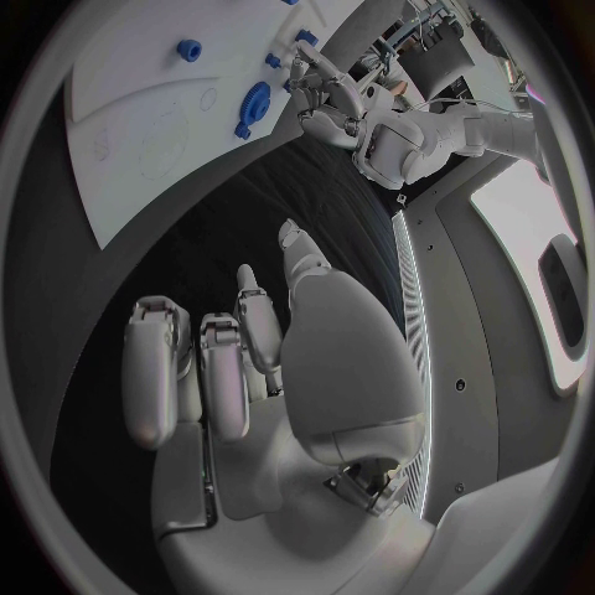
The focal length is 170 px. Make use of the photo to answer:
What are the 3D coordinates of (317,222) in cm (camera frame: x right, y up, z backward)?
(15.8, 36.9, -99.4)

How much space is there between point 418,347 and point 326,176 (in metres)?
1.480

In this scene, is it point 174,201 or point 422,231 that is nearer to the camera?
point 174,201

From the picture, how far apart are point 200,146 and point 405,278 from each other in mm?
2193

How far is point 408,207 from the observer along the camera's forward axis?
2452 millimetres

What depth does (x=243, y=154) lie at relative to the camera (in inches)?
12.34

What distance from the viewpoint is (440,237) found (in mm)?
1542

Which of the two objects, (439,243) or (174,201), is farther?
(439,243)

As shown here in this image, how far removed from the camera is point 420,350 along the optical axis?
1208 mm

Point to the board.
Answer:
(136, 124)

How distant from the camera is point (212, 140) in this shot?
0.585ft

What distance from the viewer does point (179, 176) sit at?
0.168 m

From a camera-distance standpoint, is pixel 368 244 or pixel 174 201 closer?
pixel 174 201

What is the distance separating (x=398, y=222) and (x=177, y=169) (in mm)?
3192

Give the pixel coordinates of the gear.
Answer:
(257,99)

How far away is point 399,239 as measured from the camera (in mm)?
2217

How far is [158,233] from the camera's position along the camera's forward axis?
0.679ft

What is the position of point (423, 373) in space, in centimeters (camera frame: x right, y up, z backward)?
(108.6, -51.1, -108.5)

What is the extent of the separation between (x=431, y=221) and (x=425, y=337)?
1.483 meters
